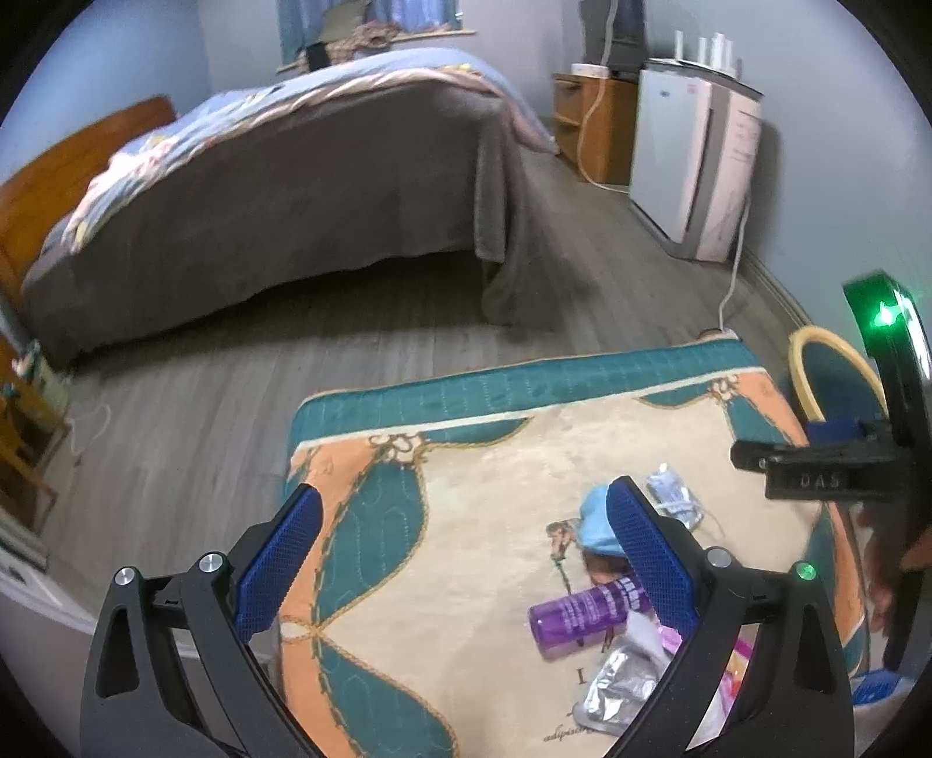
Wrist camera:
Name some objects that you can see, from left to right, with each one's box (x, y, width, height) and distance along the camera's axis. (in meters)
- purple bottle: [528, 577, 124, 74]; 0.180 m
- wooden nightstand: [553, 74, 85, 111]; 1.183 m
- light blue cloth: [577, 485, 48, 72]; 0.215 m
- white air purifier: [630, 61, 132, 201]; 0.599 m
- silver foil packet: [647, 462, 57, 69]; 0.243 m

